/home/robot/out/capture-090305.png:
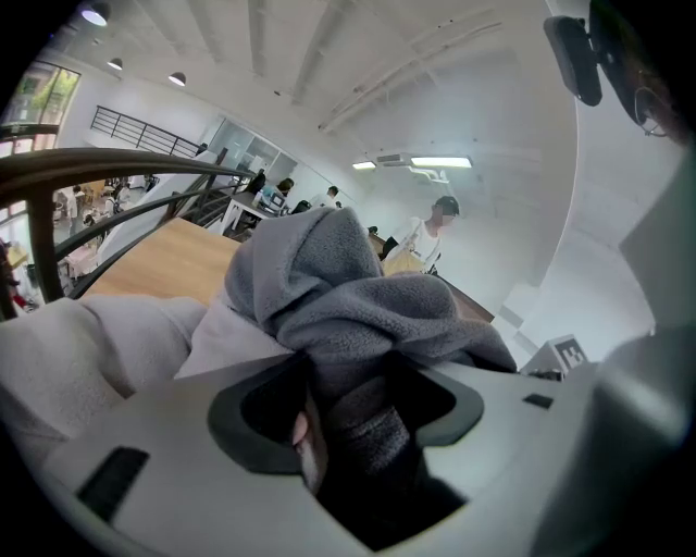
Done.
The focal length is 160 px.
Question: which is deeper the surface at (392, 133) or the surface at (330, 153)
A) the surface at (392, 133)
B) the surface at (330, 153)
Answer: B

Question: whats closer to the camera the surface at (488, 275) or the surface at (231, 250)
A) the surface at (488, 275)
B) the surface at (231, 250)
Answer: B

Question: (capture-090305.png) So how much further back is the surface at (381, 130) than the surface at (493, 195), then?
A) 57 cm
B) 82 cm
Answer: B

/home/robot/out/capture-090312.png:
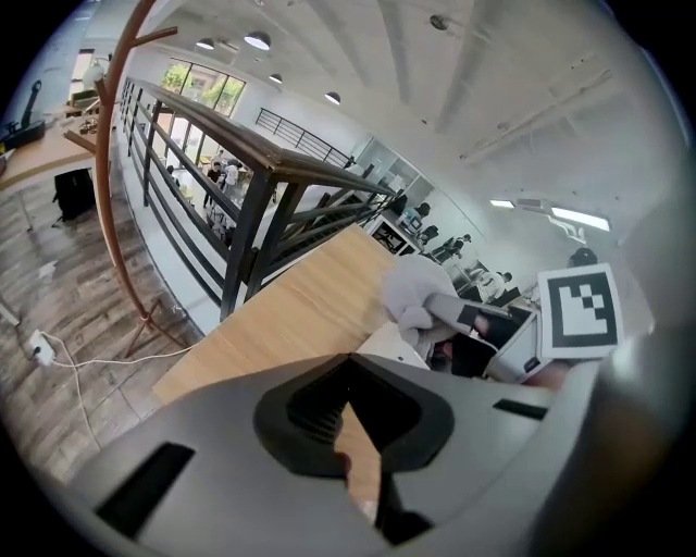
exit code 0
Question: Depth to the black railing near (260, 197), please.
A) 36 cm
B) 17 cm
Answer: A

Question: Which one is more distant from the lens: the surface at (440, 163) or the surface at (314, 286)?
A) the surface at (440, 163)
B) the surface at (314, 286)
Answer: A

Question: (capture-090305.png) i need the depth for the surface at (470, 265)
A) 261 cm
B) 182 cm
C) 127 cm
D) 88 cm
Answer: A

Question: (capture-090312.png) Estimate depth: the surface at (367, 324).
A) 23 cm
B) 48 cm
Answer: B

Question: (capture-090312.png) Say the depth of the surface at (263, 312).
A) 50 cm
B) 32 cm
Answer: B

